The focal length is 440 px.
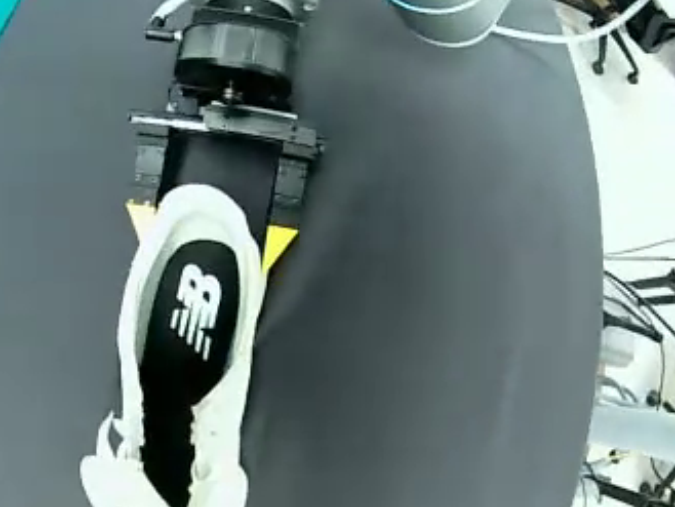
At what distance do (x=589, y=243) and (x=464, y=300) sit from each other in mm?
199

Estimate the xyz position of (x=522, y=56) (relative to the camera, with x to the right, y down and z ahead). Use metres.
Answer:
(0.246, -0.259, 0.480)

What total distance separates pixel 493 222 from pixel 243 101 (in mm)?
252

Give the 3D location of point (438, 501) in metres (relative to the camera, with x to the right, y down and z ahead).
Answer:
(0.099, 0.206, 0.328)

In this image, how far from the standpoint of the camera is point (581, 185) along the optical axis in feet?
1.49

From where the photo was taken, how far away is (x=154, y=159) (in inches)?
10.78

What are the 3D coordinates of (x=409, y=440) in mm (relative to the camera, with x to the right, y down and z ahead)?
(65, 148, 332)

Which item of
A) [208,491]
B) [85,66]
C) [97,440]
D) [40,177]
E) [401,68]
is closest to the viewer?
[208,491]

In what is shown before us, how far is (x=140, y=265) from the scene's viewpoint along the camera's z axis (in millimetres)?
231

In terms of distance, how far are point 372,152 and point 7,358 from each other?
1.157 ft

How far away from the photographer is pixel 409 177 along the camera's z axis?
38.4 cm

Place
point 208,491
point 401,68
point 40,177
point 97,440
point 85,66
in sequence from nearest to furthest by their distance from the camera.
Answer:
1. point 208,491
2. point 97,440
3. point 40,177
4. point 85,66
5. point 401,68

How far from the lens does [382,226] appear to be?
36.6 centimetres

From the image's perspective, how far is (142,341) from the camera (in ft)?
0.82

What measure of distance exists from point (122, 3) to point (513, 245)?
1.489 feet

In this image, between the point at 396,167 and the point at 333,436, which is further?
the point at 396,167

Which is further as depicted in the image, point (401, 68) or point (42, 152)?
point (401, 68)

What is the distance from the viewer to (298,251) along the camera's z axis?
34.1 centimetres

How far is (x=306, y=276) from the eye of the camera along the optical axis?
0.34m

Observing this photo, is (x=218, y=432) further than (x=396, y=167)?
No

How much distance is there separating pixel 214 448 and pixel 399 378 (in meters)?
0.17

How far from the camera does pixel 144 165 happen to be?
272 mm

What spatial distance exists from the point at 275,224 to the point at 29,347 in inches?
8.41
